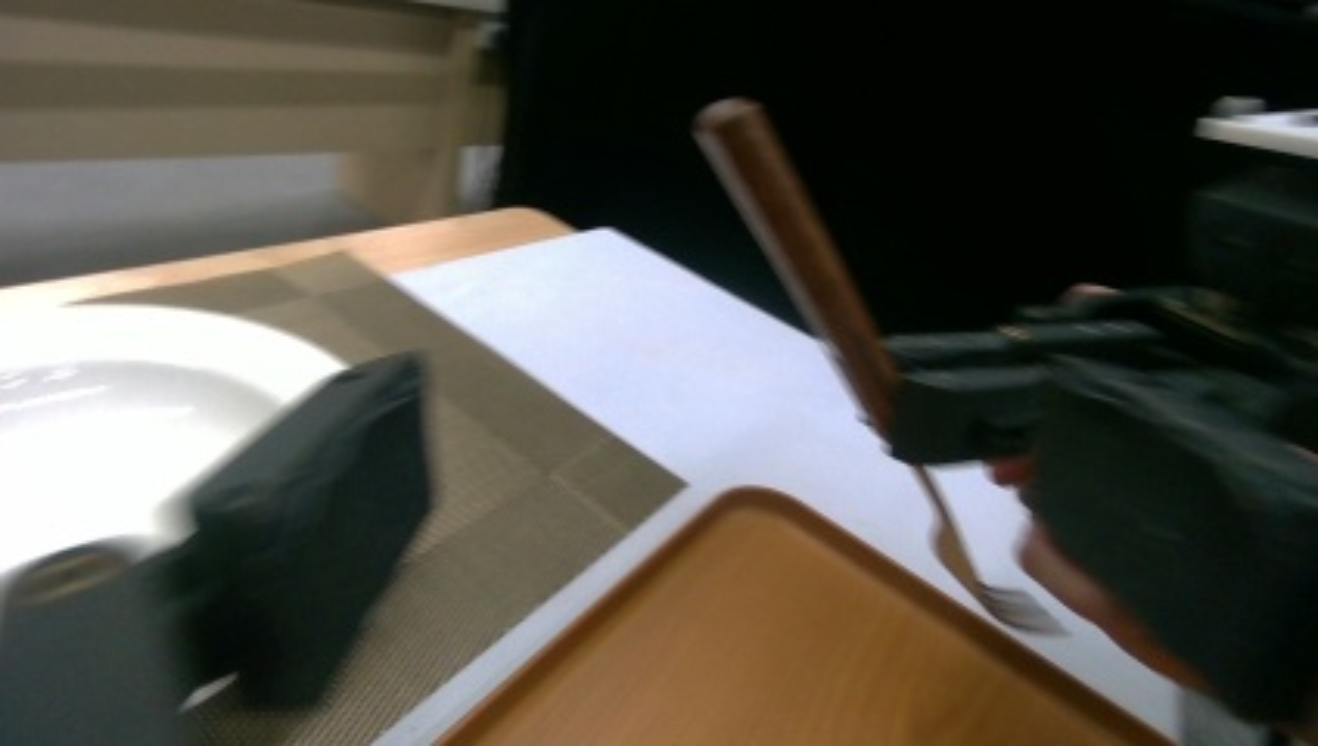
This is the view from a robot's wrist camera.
Operator: After exchanging the two side halves of this picture, would the right half contain the part of the plate at (144,386)?
Robot: Yes
Operator: Is the plate at (144,386) closer to the image's right edge than to its left edge?
Robot: No
